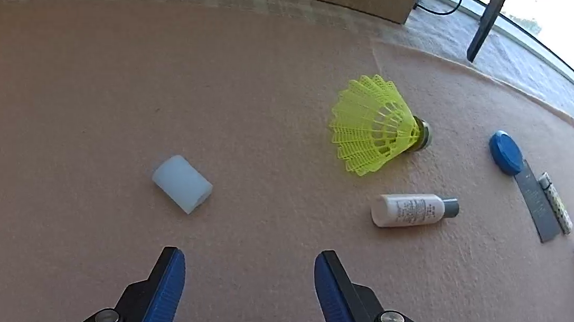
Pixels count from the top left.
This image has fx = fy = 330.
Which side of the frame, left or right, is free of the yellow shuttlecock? Left
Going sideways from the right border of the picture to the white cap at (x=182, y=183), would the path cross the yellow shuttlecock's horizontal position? Yes
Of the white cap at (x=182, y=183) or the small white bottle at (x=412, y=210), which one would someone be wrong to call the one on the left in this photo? The small white bottle
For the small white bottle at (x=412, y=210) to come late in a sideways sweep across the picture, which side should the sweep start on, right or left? Left
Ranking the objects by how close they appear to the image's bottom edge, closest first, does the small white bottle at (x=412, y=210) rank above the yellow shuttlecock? Yes
